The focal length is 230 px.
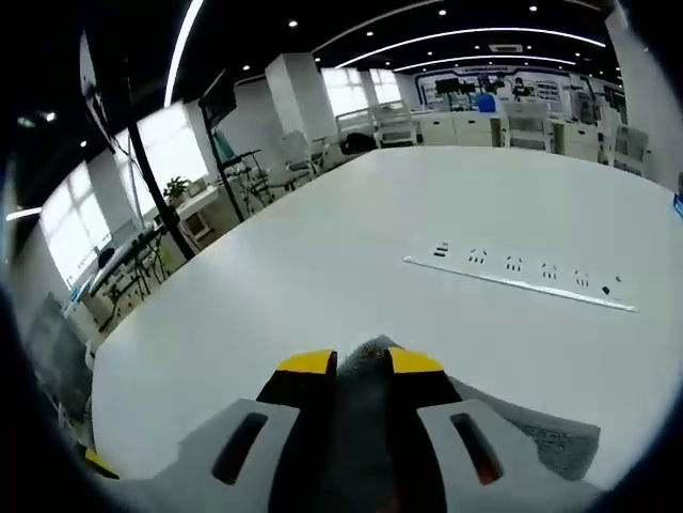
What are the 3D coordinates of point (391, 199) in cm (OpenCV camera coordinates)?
(6.8, -9.2, 40.0)

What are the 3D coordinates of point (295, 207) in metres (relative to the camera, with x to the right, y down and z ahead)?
(-0.134, -0.098, 0.505)

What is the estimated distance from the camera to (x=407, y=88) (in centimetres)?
559.6

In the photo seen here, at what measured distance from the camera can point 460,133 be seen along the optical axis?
6.386 feet

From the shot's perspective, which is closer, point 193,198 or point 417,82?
point 193,198

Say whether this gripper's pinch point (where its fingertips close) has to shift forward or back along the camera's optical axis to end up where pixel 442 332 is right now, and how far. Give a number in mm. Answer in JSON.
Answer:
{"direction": "forward", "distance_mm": 35}

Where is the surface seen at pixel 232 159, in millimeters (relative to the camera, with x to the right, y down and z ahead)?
(-868, -647, 1366)

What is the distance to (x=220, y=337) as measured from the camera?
0.710 ft

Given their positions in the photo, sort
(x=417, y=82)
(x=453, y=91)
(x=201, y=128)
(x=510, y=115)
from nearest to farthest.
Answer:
(x=510, y=115), (x=201, y=128), (x=453, y=91), (x=417, y=82)

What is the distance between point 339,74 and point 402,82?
7.467ft

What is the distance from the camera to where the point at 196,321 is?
0.820ft

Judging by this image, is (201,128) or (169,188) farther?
(201,128)

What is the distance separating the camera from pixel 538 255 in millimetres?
188

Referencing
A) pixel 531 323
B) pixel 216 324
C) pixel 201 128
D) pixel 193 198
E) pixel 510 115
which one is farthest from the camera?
pixel 201 128

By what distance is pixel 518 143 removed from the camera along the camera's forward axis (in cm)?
160.1

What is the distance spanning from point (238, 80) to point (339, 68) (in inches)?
100.56

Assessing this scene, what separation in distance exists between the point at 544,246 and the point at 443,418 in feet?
0.817

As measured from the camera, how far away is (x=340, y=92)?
4577mm

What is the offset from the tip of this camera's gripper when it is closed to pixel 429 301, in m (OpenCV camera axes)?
(0.057, -0.009, 0.065)

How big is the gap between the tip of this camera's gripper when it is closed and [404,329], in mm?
58

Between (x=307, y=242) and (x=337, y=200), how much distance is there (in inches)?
6.12

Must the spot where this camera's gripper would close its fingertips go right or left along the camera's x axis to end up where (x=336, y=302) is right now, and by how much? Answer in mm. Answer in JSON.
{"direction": "left", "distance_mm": 28}

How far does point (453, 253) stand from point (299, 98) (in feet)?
14.231

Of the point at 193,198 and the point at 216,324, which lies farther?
the point at 193,198

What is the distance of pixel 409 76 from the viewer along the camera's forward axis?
5.389 m

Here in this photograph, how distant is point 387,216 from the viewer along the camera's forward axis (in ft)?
1.138

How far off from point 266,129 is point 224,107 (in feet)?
11.105
